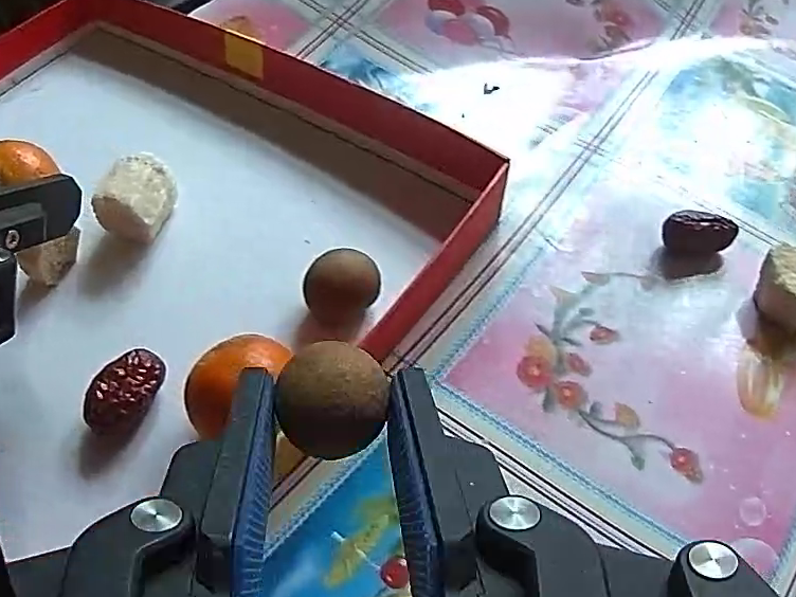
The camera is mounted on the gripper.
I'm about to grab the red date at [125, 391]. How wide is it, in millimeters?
19 millimeters
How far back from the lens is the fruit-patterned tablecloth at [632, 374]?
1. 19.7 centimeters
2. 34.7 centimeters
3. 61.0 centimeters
1
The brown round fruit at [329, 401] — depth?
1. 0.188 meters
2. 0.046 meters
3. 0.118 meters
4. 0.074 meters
3
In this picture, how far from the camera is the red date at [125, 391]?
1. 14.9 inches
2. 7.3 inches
2
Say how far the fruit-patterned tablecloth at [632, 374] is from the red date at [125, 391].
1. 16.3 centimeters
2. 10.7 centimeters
1
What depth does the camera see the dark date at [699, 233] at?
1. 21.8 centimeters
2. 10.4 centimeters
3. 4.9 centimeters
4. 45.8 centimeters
1
